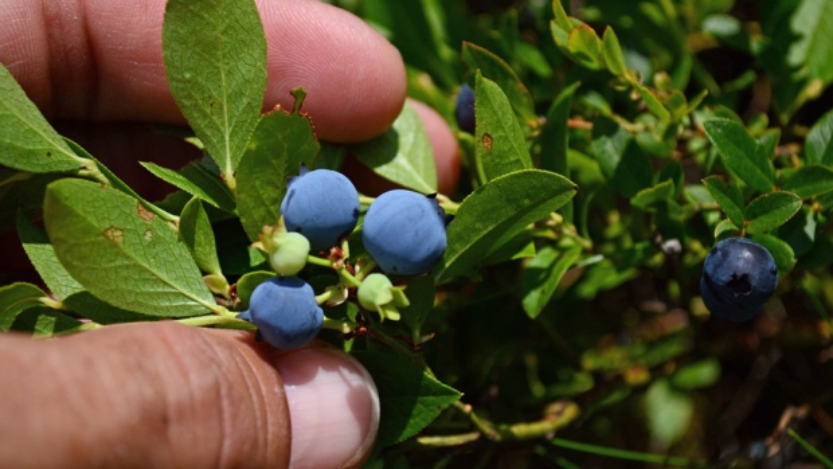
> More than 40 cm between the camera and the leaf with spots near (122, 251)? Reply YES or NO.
NO
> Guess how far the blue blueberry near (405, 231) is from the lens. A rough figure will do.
17 cm or so.
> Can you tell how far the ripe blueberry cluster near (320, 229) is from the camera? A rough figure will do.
17 cm from the camera.
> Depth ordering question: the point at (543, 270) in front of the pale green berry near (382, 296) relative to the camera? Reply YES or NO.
NO
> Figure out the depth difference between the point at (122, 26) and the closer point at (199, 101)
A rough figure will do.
4 cm behind.
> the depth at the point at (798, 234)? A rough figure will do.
Estimated at 19 cm.
